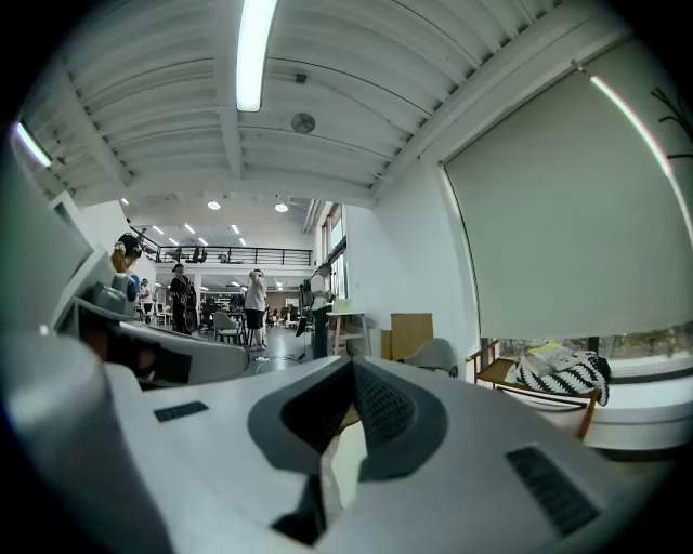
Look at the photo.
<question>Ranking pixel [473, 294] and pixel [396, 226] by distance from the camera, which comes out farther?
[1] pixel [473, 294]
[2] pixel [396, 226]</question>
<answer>2</answer>
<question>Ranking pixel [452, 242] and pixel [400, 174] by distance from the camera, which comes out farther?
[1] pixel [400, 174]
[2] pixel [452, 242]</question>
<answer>1</answer>
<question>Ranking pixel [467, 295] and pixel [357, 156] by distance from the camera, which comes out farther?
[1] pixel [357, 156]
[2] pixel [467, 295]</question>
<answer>1</answer>
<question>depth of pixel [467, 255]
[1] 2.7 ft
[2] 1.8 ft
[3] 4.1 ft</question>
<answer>3</answer>
